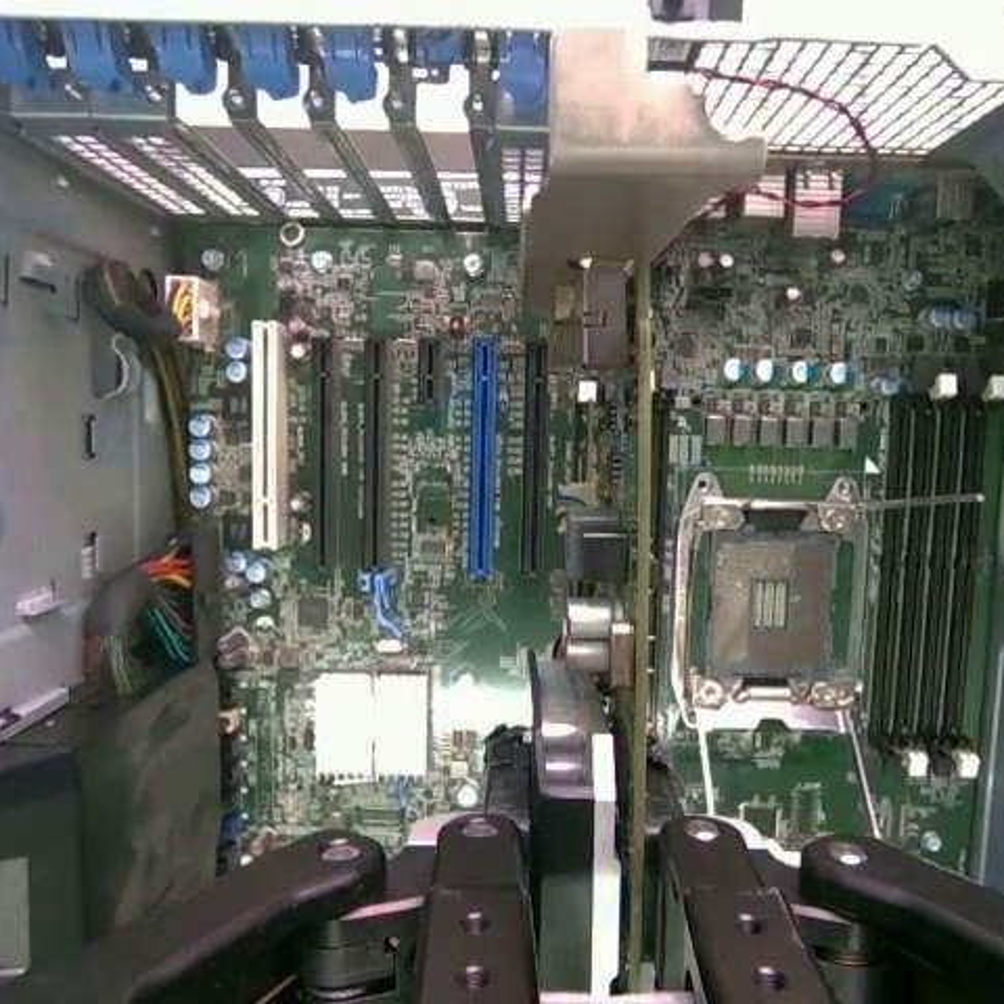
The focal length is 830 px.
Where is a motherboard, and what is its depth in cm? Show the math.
Location: (400, 459)
Edge pixels: (227, 552), (992, 540)
Size in pixels = sqrt((992 - 227)^2 + (552 - 540)^2) = 765 px
Actual size ≈ 30.5 cm
Distance from the camera = focal length * actual size / size in pixels = 830 * 30.5 / 765 = 33.1 cm
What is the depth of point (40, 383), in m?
0.237
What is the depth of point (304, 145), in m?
0.229
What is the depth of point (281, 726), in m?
0.333
